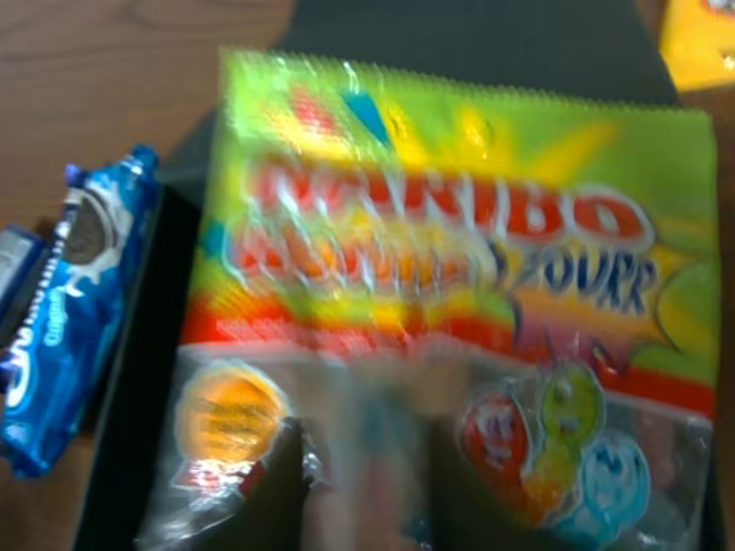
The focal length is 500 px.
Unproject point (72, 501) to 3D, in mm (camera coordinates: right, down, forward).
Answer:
(-162, 124, 268)

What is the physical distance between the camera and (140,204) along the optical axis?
0.292 metres

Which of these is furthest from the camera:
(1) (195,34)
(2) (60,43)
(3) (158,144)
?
(2) (60,43)

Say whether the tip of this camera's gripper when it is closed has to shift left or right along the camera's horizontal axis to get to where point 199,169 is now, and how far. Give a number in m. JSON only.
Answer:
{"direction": "left", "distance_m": 0.069}

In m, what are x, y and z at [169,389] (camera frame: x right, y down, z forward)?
(-0.085, 0.049, 0.210)

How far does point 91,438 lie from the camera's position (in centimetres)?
27.8

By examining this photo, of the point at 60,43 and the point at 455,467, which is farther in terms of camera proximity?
the point at 60,43

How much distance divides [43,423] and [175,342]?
103 millimetres

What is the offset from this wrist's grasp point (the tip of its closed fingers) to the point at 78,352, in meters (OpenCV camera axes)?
(-0.155, 0.008, 0.171)

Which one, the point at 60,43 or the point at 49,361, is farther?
the point at 60,43

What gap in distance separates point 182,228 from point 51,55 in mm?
341

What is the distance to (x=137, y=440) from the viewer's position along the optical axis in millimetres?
196

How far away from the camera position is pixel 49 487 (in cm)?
27.6

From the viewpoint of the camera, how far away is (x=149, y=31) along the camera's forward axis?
39.9 centimetres

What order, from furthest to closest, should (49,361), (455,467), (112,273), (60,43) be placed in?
(60,43) → (112,273) → (49,361) → (455,467)

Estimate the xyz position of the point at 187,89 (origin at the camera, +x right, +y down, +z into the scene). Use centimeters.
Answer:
(-13.1, -13.5, 35.6)

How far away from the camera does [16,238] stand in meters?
0.324

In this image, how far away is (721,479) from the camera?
0.596 ft

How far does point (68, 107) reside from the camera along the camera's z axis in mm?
398

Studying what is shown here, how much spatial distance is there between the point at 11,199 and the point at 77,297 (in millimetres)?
177

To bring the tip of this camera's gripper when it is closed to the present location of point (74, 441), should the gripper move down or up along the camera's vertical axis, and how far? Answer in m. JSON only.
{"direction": "down", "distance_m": 0.061}

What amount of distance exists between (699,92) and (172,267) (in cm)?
25.6

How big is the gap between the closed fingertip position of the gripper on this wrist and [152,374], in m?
0.140

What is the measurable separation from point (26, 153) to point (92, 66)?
0.090 m

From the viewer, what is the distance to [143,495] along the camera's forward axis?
7.74 inches

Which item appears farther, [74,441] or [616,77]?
[74,441]

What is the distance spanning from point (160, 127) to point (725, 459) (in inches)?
14.57
